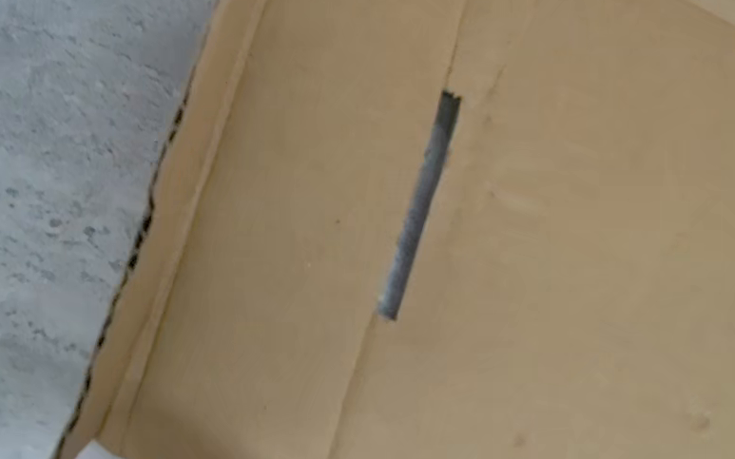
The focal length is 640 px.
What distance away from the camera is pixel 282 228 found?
16.0 cm

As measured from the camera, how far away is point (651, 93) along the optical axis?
0.654ft

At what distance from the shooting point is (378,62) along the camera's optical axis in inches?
6.83

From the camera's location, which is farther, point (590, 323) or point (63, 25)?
point (590, 323)

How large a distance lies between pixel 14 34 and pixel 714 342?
0.20m

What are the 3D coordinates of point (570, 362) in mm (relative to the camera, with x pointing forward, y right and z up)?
(182, 53, -35)

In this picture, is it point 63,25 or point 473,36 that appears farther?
point 473,36

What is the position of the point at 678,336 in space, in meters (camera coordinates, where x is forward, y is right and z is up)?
(0.194, 0.085, -0.029)

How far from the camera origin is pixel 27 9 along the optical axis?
0.493 ft

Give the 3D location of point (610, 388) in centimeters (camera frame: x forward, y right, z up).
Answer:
(18.5, 6.5, -4.2)

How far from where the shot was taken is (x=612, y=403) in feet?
0.61

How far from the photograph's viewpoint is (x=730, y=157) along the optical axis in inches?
8.11

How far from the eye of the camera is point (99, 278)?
14.7cm

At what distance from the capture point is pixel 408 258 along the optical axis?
17.0cm

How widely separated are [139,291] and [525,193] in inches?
4.14

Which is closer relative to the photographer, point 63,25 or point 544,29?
point 63,25

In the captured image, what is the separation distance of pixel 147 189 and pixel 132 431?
2.17 inches

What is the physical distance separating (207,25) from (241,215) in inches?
1.88

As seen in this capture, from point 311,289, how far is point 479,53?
0.250ft

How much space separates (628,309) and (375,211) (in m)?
0.08

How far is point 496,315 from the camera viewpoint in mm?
176
